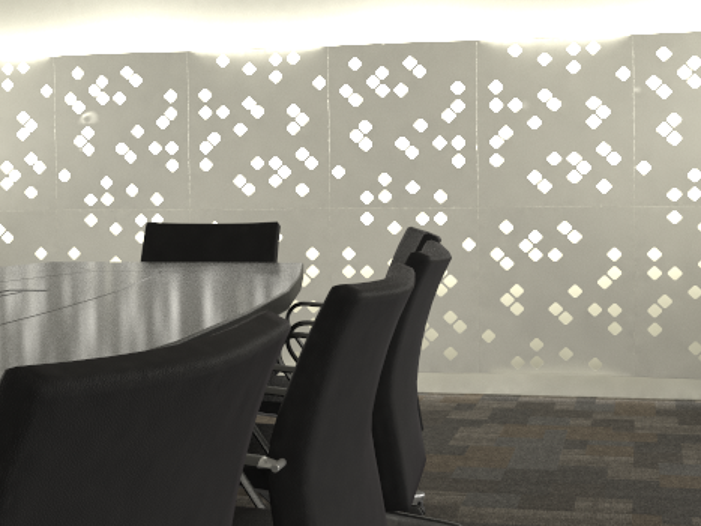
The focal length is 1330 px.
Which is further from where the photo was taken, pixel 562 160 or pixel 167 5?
pixel 167 5

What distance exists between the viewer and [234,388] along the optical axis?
3.84ft

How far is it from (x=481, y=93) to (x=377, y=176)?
525mm

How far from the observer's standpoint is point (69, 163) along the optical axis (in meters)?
5.59

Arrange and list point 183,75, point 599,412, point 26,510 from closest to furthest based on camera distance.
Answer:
1. point 26,510
2. point 599,412
3. point 183,75

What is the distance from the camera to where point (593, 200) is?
16.8ft

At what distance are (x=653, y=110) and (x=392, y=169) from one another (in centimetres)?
103

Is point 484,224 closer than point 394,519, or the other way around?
point 394,519

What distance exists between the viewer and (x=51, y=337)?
6.34 feet

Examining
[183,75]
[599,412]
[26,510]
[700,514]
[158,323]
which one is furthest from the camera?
[183,75]

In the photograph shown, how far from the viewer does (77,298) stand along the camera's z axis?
2.57 m

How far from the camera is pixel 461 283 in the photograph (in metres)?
5.27

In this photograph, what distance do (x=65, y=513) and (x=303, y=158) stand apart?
15.0ft

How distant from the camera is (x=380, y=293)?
1.66 metres

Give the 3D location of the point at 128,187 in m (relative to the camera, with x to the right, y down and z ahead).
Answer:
(-0.93, -0.32, 5.55)

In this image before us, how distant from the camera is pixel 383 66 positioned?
5.42 meters

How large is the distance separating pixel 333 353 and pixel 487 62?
12.3ft

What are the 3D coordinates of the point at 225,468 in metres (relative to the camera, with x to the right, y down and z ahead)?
(-0.12, 0.19, 1.25)

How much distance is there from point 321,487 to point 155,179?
398 centimetres

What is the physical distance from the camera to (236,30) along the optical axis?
554 cm

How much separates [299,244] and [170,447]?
431 cm

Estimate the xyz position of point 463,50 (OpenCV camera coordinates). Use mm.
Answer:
(439, -831, 5197)

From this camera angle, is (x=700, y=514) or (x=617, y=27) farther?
(x=617, y=27)
